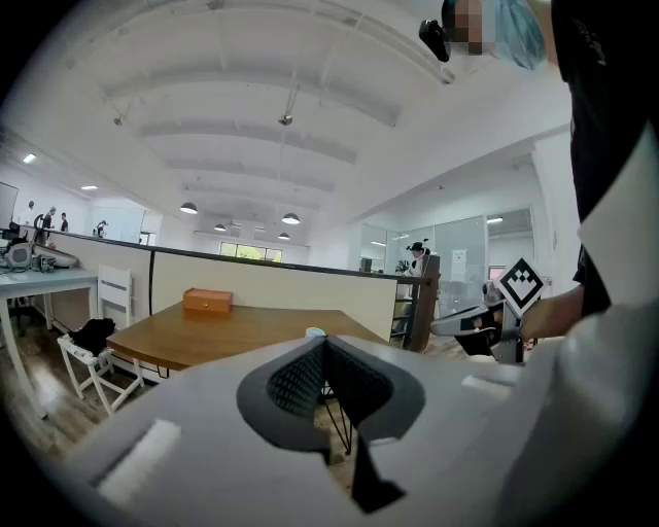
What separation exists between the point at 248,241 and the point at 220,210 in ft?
5.288

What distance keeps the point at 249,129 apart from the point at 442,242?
503.5 cm

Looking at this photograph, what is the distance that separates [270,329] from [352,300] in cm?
66.3

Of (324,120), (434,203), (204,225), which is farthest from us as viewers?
(204,225)

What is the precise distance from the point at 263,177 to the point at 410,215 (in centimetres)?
434.0

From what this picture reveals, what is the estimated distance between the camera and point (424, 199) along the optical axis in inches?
132.86

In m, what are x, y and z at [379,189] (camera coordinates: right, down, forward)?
(0.937, -1.290, 2.579)

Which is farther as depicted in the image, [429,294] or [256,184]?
[256,184]

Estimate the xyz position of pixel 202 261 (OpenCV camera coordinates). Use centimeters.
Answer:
(-73.8, 0.4, 77.5)

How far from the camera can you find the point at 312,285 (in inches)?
39.83

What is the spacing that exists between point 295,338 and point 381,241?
4.337m

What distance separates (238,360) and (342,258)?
4.060 metres

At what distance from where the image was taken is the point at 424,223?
370.0 cm

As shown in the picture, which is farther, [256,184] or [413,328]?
[256,184]

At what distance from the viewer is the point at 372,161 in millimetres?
2785

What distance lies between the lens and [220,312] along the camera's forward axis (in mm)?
679

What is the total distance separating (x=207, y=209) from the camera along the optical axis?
187.21 inches

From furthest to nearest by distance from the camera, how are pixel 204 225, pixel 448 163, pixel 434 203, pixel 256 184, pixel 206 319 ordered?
pixel 204 225 → pixel 256 184 → pixel 434 203 → pixel 448 163 → pixel 206 319

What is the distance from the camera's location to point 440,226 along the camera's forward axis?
3.354 meters

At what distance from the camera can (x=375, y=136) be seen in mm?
2614

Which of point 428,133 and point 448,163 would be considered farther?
point 428,133

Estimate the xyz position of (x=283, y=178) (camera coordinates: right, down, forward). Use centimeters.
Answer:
(-123.3, -234.5, 400.9)

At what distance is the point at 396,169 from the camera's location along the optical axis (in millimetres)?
2146
